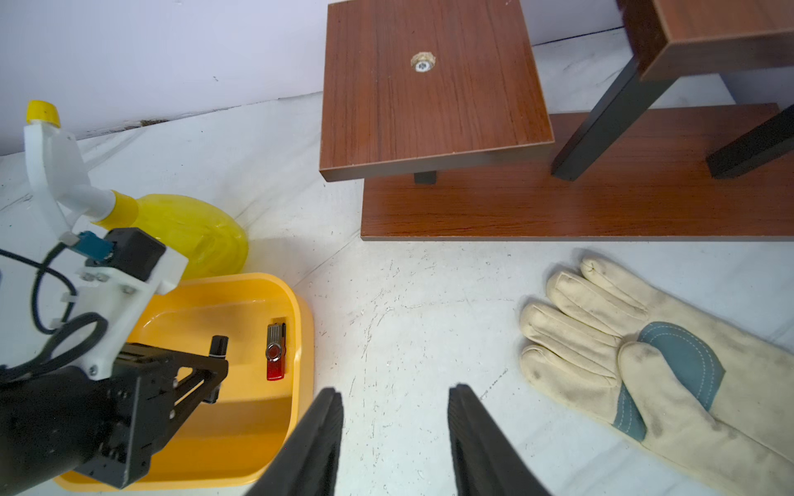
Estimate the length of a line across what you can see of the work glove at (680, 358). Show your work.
Actual size ≈ 13.7 cm
Edges: (637, 443), (704, 312)
Size in pixels = √((704 - 637)² + (443 - 312)²) = 147 px
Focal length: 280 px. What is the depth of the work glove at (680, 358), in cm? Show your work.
Distance from the camera = focal length × actual size / size in pixels = 280 × 13.7 / 147 = 26.1 cm
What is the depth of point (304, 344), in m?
0.263
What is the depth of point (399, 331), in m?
0.309
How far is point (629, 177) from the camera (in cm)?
31.1
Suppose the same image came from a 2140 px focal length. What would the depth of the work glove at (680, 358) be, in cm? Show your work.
Distance from the camera = focal length × actual size / size in pixels = 2140 × 13.7 / 147 = 199.4 cm
